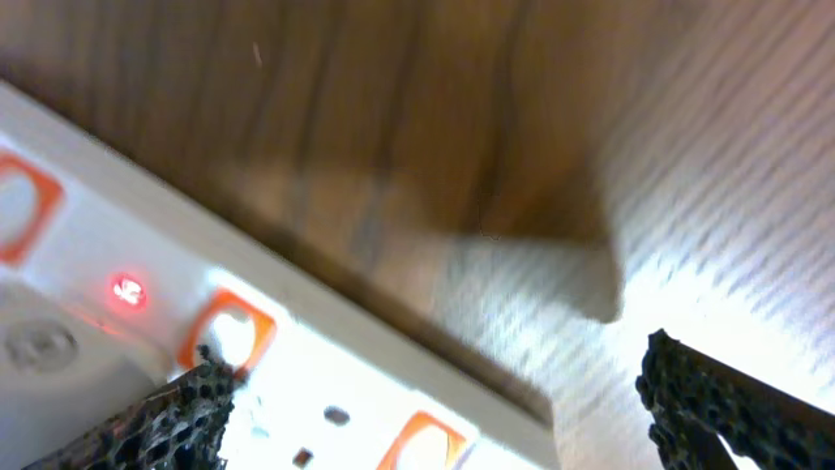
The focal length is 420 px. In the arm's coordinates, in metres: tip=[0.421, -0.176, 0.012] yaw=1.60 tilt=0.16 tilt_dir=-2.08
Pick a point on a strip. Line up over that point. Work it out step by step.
Strip: pixel (302, 380)
Going straight down, the gripper lands at: (417, 365)
Offset right in the image: about -0.025 m
Offset up in the image: about 0.000 m
Image right, in the arm's axes = (cos(yaw), sin(yaw)) = (cos(1.60), sin(1.60)) = (-0.029, 1.000)
Image up, in the arm's axes = (-sin(yaw), cos(yaw)) = (-1.000, -0.029)
Move = offset right * image right + offset up * image up = -0.025 * (-0.029, 1.000) + 0.000 * (-1.000, -0.029) = (0.001, -0.025) m
Goal = tip + move = (0.421, -0.176) + (0.001, -0.025) = (0.422, -0.201) m
Distance to move = sqrt(0.001^2 + (-0.025)^2) = 0.025 m
Lined up already (within 0.02 m)? 0.025 >= 0.02, so no
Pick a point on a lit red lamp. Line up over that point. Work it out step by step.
Lit red lamp: pixel (125, 290)
Going straight down, the gripper lands at: (417, 365)
Offset right in the image: about -0.065 m
Offset up in the image: about 0.020 m
Image right, in the arm's axes = (cos(yaw), sin(yaw)) = (cos(1.60), sin(1.60)) = (-0.029, 1.000)
Image up, in the arm's axes = (-sin(yaw), cos(yaw)) = (-1.000, -0.029)
Move = offset right * image right + offset up * image up = -0.065 * (-0.029, 1.000) + 0.020 * (-1.000, -0.029) = (-0.018, -0.066) m
Goal = tip + move = (0.421, -0.176) + (-0.018, -0.066) = (0.403, -0.242) m
Distance to move = sqrt((-0.018)^2 + (-0.066)^2) = 0.068 m
Lined up already (within 0.02 m)? 0.068 >= 0.02, so no
